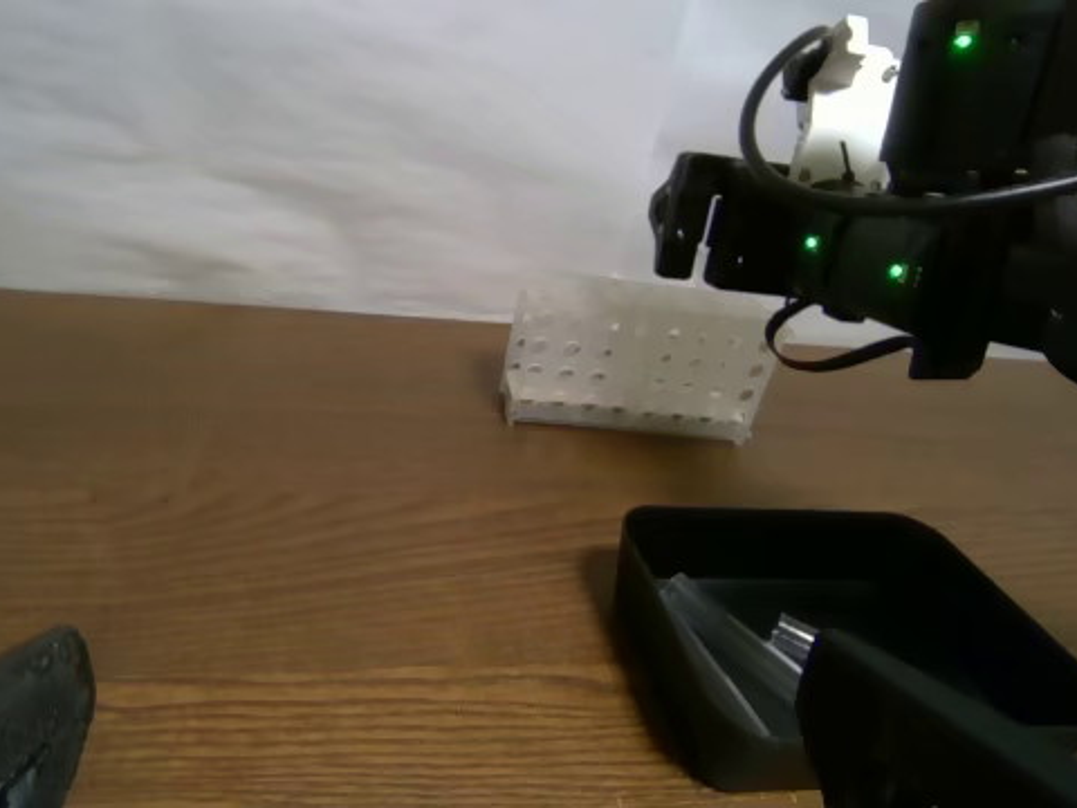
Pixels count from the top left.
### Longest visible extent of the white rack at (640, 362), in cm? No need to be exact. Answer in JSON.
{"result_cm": 19}

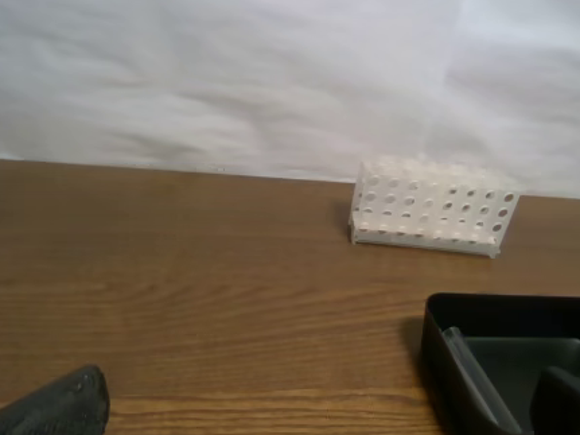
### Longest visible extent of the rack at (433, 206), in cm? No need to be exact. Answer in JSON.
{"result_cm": 19}

